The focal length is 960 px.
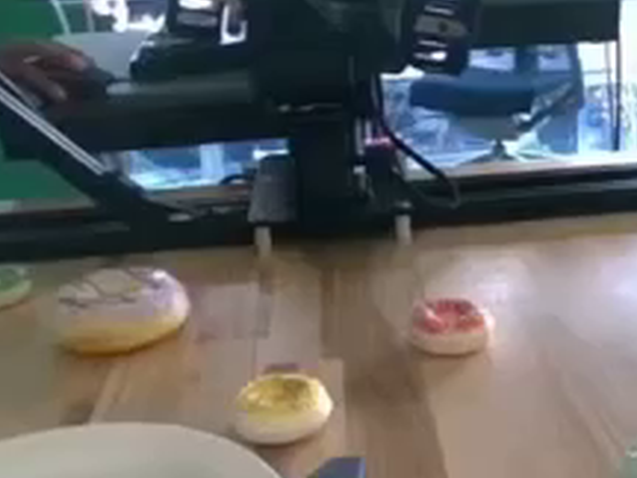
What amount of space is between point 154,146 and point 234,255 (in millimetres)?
355

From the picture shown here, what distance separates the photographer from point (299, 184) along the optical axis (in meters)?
0.742

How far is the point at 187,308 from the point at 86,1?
118.59 inches

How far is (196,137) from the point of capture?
1048 millimetres

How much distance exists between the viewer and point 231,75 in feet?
3.518

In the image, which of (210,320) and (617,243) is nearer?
(210,320)

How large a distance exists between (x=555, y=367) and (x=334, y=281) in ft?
0.644

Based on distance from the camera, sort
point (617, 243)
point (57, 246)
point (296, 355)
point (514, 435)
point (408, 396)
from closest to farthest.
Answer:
point (514, 435), point (408, 396), point (296, 355), point (617, 243), point (57, 246)

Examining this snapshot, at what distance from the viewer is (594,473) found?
40.0cm

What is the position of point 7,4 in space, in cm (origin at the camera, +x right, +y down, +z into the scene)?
(-90.2, -68.2, 301.2)

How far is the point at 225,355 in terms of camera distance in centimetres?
55.9

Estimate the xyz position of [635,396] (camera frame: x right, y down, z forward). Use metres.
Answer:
(0.160, 0.079, 0.462)

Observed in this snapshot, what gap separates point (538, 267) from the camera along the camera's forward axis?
2.124 ft

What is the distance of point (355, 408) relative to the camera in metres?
0.480

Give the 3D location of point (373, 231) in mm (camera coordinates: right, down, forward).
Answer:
(45, -5, 747)

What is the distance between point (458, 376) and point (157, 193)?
0.412 meters

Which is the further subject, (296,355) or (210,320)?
(210,320)

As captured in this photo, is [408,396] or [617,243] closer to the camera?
[408,396]

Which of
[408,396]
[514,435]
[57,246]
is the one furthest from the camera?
[57,246]

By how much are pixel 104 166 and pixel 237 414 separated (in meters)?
0.343

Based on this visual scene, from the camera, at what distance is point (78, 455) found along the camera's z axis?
1.420 ft

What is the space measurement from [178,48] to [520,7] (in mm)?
391

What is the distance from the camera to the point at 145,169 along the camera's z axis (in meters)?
1.054
